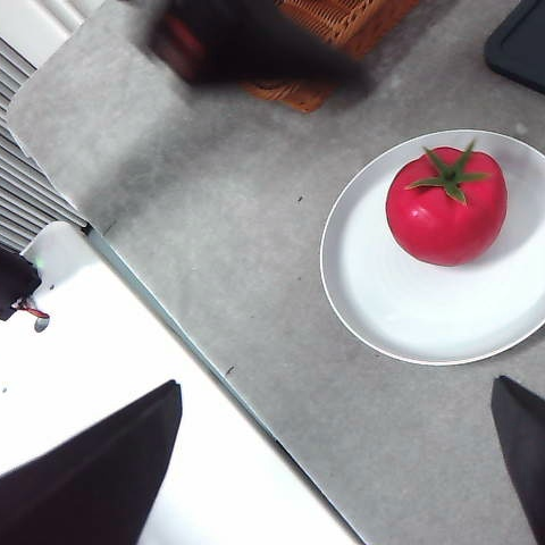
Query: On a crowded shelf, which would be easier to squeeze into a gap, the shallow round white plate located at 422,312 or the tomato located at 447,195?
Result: The tomato
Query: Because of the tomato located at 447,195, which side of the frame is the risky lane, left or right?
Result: Right
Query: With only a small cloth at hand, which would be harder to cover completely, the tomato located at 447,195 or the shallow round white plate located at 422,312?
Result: The shallow round white plate
